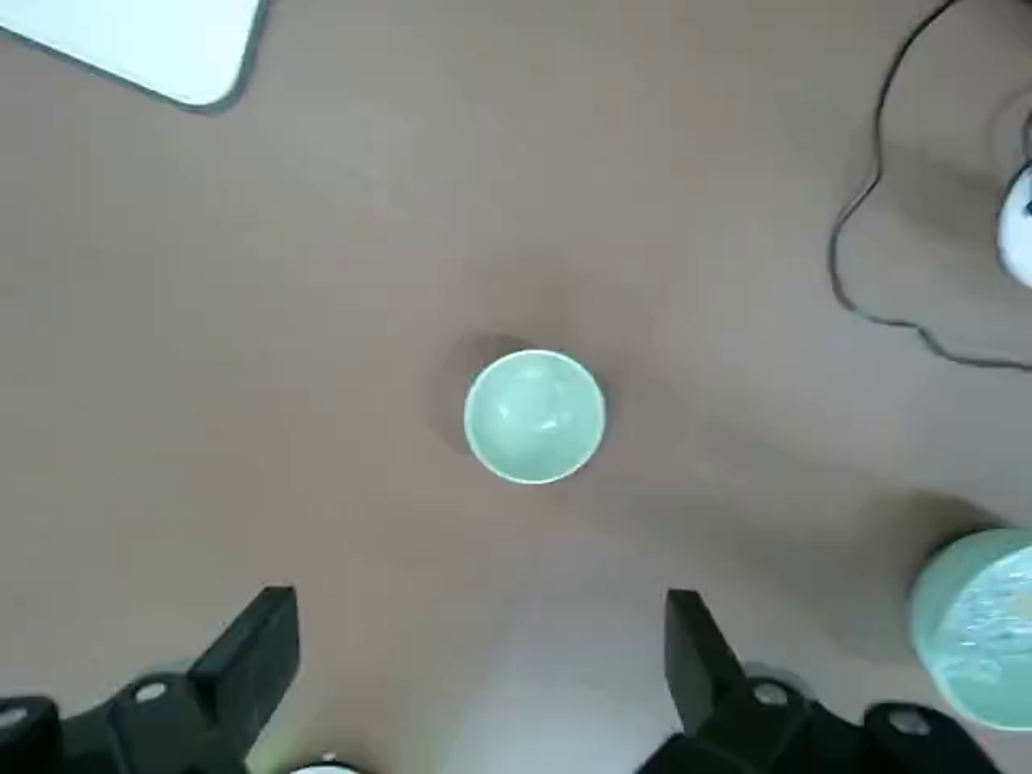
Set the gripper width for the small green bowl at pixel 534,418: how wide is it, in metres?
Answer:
Probably around 0.127 m.
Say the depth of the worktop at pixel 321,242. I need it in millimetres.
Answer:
555 mm or so.
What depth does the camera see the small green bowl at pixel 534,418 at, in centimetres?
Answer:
I'd say 58.7 cm.
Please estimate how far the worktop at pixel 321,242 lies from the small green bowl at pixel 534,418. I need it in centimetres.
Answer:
Around 24.9 cm.
